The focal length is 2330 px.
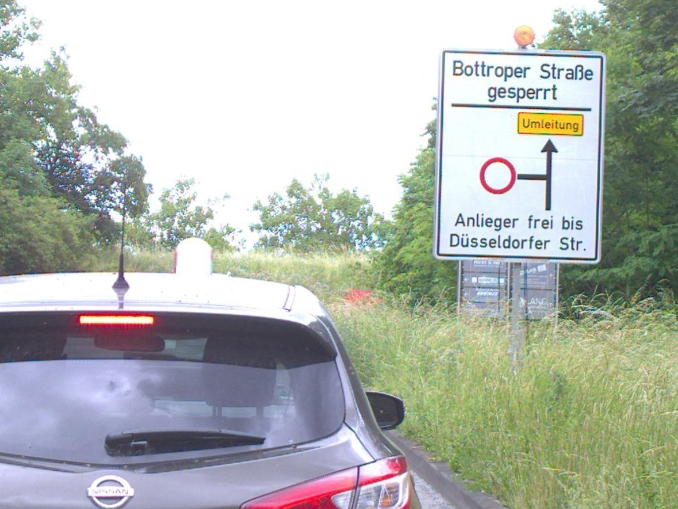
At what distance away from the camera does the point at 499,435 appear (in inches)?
598

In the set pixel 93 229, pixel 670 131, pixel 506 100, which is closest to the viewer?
pixel 506 100

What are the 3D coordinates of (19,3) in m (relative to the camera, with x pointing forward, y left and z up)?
(78.89, 10.83, 8.43)

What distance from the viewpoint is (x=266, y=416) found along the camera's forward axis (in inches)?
234

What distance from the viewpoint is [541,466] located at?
1423 cm

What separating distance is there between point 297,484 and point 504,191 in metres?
16.6

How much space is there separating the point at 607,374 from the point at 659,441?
2663 mm

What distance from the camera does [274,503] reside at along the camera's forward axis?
5811 millimetres

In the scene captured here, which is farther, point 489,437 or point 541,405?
point 489,437

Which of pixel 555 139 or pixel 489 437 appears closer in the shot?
pixel 489 437

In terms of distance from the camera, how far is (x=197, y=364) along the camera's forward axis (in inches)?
235

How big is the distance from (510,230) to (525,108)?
1158 mm

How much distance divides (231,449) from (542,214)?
16506 mm

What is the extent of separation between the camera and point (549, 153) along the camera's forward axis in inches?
879

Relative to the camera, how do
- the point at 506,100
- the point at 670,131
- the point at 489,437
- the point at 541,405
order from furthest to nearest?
the point at 670,131
the point at 506,100
the point at 489,437
the point at 541,405

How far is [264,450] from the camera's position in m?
5.91

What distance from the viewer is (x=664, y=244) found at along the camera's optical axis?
33.6m

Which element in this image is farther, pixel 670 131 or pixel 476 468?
pixel 670 131

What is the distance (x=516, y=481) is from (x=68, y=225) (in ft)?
197

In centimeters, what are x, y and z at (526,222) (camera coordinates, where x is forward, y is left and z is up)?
(2226, -178, 30)

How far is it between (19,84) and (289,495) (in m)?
71.9

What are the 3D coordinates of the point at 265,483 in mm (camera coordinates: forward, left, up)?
(5898, 187, -576)

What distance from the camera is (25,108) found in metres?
76.5
